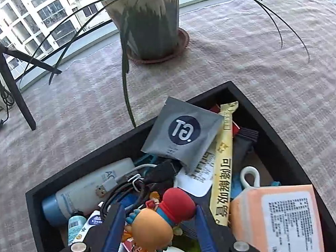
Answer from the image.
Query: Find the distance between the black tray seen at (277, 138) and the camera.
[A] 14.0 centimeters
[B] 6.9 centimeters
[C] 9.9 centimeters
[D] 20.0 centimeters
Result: D
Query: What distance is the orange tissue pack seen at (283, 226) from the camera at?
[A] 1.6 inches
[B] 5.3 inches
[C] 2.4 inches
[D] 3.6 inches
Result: B
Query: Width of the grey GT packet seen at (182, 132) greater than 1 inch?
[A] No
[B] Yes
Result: B
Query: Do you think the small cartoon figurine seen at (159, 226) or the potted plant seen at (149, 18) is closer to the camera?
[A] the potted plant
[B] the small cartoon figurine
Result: B
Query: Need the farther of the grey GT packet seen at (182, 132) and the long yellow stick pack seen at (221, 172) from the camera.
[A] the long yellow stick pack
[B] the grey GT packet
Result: B
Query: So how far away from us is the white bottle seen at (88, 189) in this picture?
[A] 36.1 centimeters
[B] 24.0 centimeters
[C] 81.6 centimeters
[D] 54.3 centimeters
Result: B
